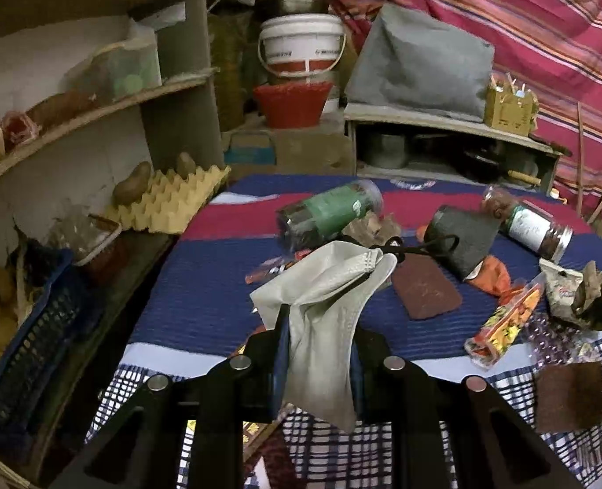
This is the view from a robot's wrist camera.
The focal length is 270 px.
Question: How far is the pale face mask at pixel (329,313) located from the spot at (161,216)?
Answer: roughly 547 millimeters

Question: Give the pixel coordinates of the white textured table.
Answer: not found

